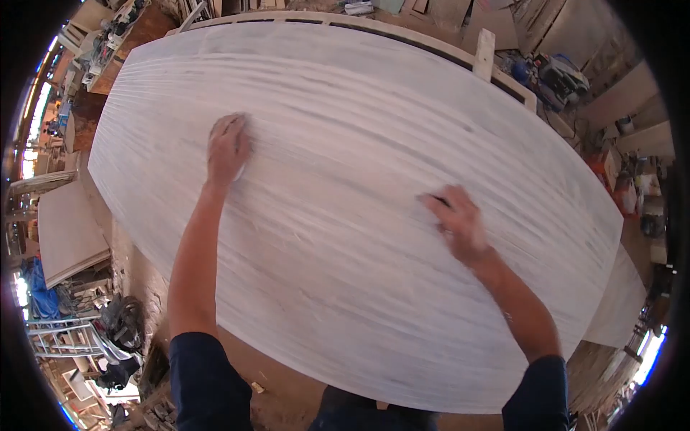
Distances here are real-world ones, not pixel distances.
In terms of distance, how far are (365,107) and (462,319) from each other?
427mm

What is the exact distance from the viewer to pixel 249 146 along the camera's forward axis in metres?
0.374

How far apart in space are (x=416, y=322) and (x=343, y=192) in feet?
0.883

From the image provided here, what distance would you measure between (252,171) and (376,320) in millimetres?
357

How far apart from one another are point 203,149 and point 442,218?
0.495 m

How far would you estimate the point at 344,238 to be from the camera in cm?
36.5

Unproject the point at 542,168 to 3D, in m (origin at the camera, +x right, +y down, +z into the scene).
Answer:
(0.393, -0.097, 0.301)

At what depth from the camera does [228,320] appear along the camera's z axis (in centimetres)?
41.0

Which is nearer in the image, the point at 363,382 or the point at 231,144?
the point at 231,144

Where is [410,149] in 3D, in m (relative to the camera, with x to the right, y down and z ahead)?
(0.108, -0.110, 0.344)

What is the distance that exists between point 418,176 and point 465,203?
95mm

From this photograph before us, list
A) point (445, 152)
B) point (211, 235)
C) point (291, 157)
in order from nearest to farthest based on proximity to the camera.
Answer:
point (211, 235) → point (445, 152) → point (291, 157)

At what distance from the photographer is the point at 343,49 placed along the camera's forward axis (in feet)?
1.140

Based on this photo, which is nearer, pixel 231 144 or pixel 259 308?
pixel 231 144

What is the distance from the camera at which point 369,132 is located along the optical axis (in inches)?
13.79

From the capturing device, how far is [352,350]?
1.244ft

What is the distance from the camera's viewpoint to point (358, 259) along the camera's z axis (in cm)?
36.4

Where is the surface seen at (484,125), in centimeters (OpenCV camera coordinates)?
(25.5, -16.6, 32.2)

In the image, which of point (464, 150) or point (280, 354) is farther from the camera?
point (280, 354)

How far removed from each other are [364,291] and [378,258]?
0.063 meters

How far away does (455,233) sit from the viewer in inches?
11.17

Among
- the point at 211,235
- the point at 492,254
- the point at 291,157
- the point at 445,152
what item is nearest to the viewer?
the point at 492,254

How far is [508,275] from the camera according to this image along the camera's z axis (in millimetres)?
261
